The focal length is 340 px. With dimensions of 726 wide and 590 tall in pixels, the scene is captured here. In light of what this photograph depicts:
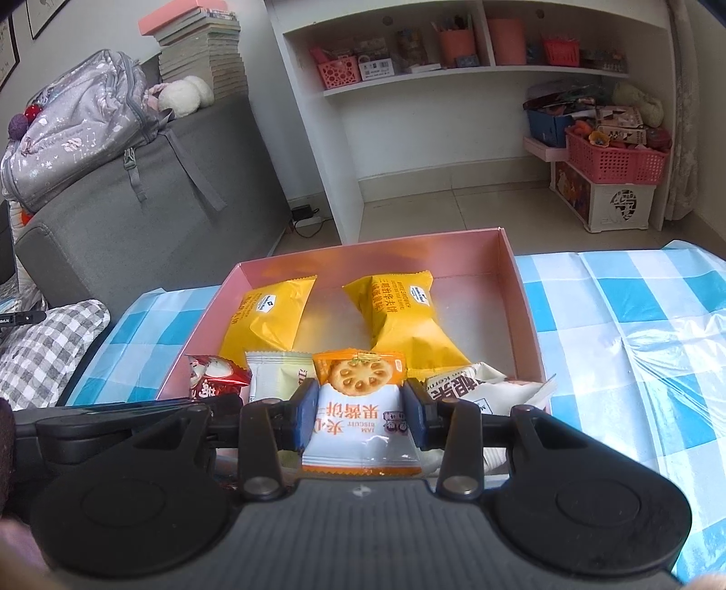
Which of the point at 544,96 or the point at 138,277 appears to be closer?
the point at 138,277

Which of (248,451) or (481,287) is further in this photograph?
(481,287)

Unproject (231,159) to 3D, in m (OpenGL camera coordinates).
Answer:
(-0.346, 0.401, -0.799)

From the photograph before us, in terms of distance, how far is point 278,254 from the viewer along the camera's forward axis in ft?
3.400

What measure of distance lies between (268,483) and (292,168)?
3.897 feet

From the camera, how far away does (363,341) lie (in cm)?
26.5

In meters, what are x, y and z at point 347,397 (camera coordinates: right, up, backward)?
(-0.005, -0.037, -0.138)

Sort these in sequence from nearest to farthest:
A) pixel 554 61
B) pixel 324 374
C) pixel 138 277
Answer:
pixel 324 374
pixel 138 277
pixel 554 61

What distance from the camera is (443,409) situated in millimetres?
100

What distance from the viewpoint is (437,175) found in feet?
3.703

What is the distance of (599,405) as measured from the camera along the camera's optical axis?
0.555 feet

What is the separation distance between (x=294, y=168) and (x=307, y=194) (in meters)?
0.110

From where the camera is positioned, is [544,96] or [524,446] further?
[544,96]

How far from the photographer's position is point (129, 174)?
46.2 cm

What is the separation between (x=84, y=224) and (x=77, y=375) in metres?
0.232

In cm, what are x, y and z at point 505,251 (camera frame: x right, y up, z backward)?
(10.9, 4.3, -23.5)

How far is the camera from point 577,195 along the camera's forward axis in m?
0.829

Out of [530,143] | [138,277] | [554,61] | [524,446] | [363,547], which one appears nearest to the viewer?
[363,547]

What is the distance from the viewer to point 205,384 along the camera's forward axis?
205mm

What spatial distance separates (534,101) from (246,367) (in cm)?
113.8

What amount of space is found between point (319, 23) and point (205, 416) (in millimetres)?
761

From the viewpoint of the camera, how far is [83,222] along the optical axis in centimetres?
37.8

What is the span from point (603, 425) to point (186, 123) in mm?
859
